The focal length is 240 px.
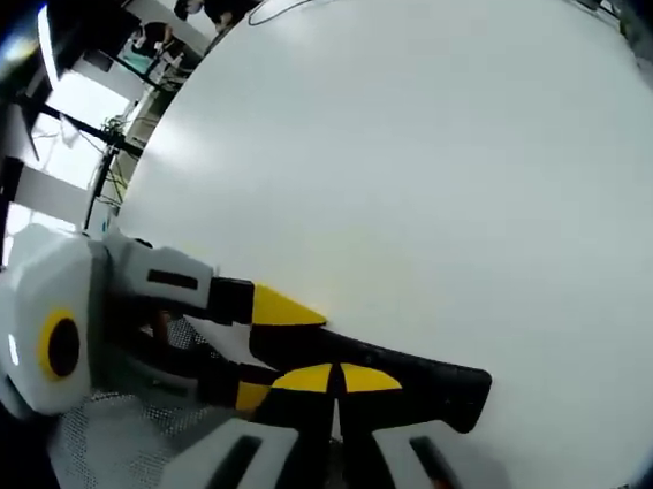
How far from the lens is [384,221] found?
14.2 centimetres

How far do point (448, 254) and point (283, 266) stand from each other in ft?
0.357

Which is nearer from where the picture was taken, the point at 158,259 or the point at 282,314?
the point at 158,259

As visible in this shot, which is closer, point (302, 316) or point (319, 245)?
point (302, 316)

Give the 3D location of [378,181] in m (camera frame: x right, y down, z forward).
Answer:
(0.033, -0.041, 0.150)

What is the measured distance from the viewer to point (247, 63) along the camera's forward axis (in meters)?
0.326

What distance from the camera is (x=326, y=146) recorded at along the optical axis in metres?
0.178

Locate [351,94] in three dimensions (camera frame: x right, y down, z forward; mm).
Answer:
(20, -131, 182)

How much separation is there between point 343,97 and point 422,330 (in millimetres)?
193

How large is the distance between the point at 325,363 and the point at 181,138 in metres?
0.443

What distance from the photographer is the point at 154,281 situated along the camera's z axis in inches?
3.89

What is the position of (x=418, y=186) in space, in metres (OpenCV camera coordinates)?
(0.055, -0.035, 0.136)

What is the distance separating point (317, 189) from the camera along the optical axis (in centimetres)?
17.2

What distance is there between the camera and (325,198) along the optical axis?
0.546 ft

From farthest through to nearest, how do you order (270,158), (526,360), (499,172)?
(270,158)
(499,172)
(526,360)

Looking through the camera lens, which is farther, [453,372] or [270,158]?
[270,158]

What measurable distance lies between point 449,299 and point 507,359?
0.159ft

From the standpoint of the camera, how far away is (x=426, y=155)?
0.454 ft

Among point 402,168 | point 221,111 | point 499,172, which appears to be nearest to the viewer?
point 499,172

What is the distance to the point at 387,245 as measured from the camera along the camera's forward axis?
13.8 cm

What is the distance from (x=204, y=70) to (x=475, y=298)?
2.491ft

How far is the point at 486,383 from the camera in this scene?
8.4 cm

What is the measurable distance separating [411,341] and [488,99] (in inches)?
6.87
